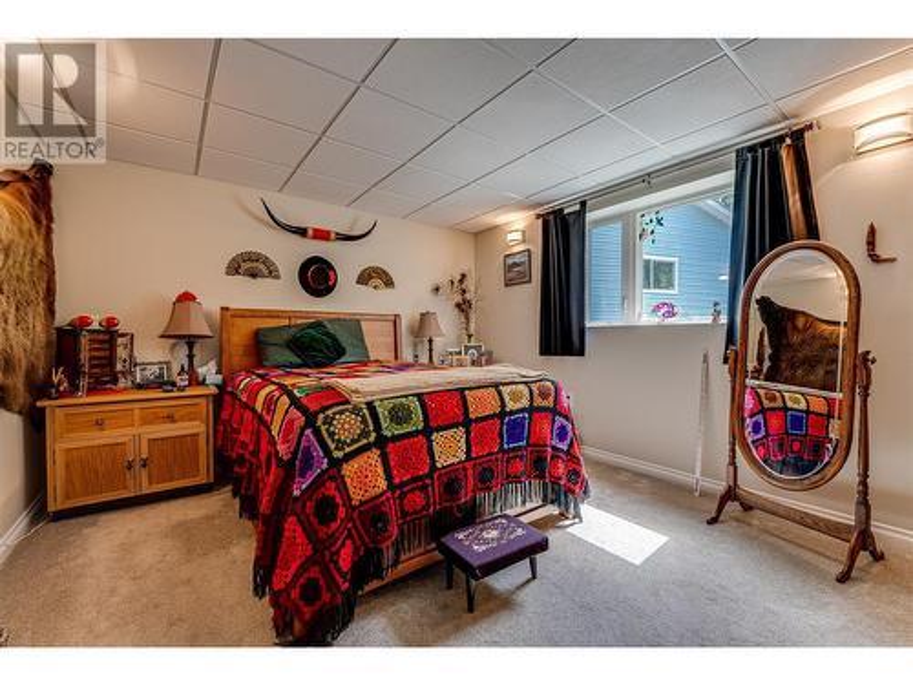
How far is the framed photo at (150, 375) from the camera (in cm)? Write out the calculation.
Opposite edges: (134, 373), (171, 373)
Real size ≈ 28.4 cm
Size in pixels = 171 − 134 = 37 px
Focal length ≈ 380 px
Distance from the camera = focal length × real size / size in pixels = 380 × 28.4 / 37 = 291.7 cm
